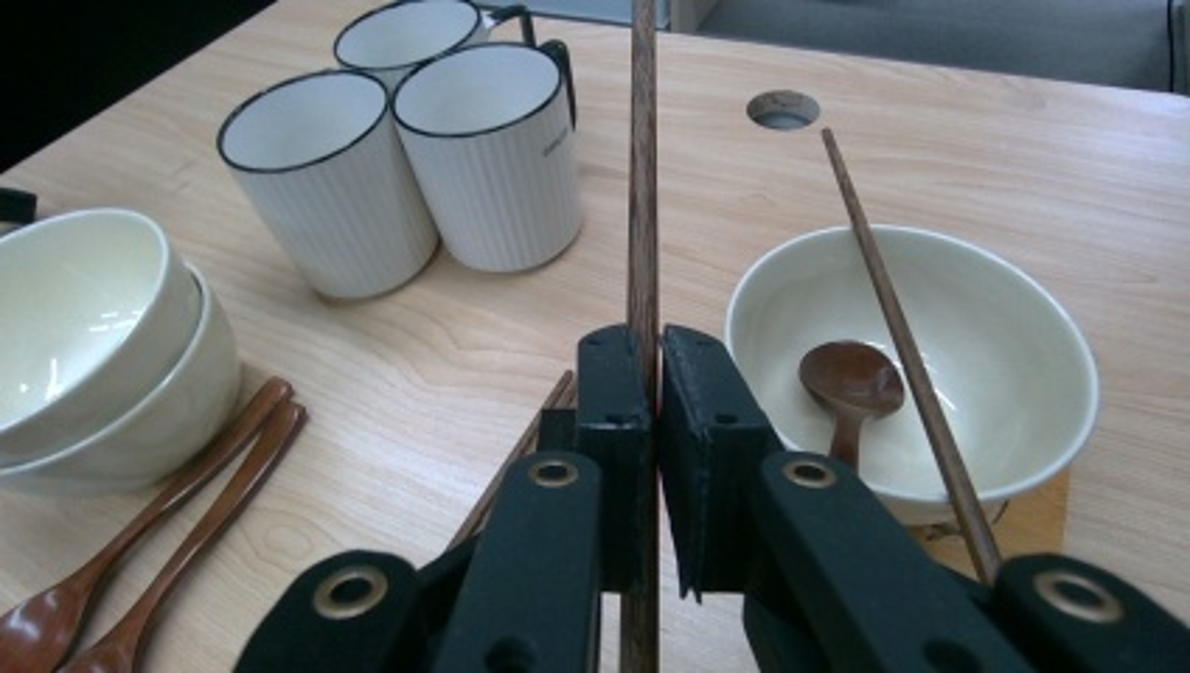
1. If this image were displayed mirrored, would the mugs show up on the left or right half?
[A] left [B] right
[B] right
2. Is less or more of the mugs found on the photo's left half than on its right half?
[A] less [B] more
[B] more
